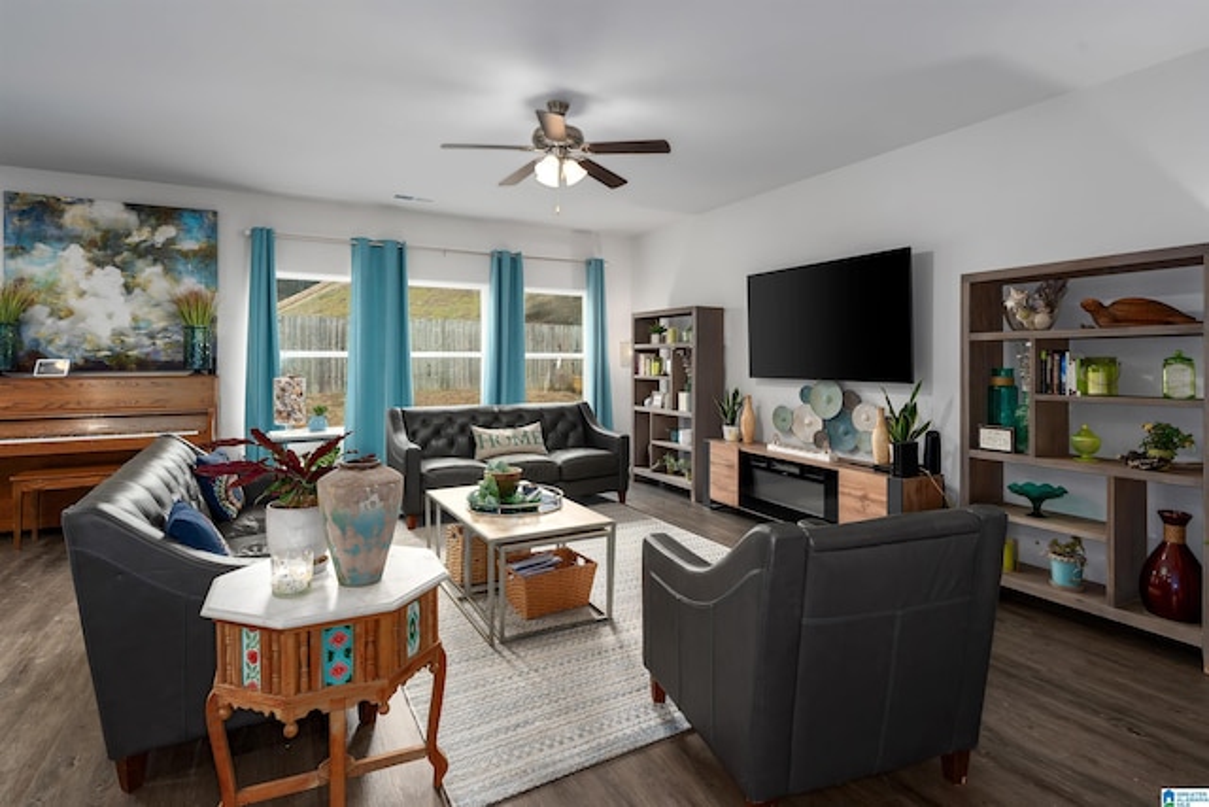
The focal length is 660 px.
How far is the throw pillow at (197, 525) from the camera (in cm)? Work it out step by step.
Edges: (164, 530), (229, 552)
Actual size ≈ 23.0 cm
Size in the image = √((229 − 164)² + (552 − 530)²) = 69 px
Distance = focal length × actual size / size in the image = 660 × 23.0 / 69 = 220.0 cm
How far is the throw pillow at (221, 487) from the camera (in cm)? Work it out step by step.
Edges: (203, 453), (233, 520)
Actual size ≈ 37.4 cm
Size in the image = √((233 − 203)² + (520 − 453)²) = 73 px
Distance = focal length × actual size / size in the image = 660 × 37.4 / 73 = 338.1 cm
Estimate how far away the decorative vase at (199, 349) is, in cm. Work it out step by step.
Edges: (197, 325), (198, 373)
Actual size ≈ 38.9 cm
Size in the image = √((198 − 197)² + (373 − 325)²) = 48 px
Distance = focal length × actual size / size in the image = 660 × 38.9 / 48 = 534.9 cm
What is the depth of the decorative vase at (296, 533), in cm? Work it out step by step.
Edges: (265, 533), (325, 533)
Actual size ≈ 15.9 cm
Size in the image = 325 − 265 = 60 px
Distance = focal length × actual size / size in the image = 660 × 15.9 / 60 = 174.9 cm
